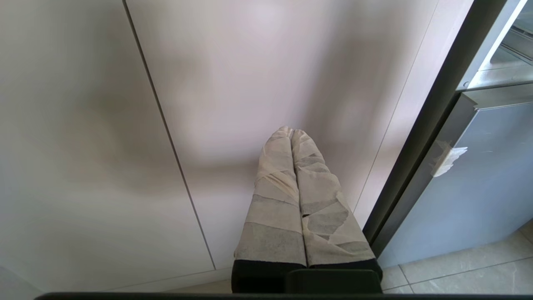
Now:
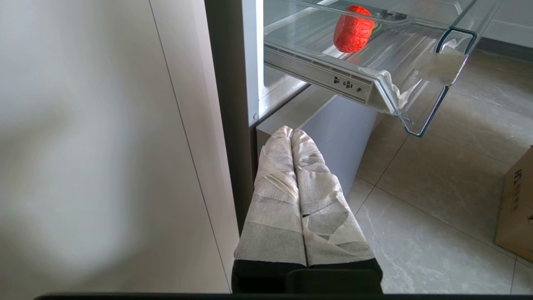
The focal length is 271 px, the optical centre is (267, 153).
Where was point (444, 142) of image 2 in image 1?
hidden
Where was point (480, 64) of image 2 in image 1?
out of view
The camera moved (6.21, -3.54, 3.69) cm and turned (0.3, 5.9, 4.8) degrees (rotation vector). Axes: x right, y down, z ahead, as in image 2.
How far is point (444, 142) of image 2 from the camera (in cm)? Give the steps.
Same point in image 1: hidden, so can't triangulate
Depth by eye ≈ 152.7 cm
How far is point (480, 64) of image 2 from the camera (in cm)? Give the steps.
Same point in image 1: out of view, so can't triangulate
Depth by eye ≈ 207.2 cm
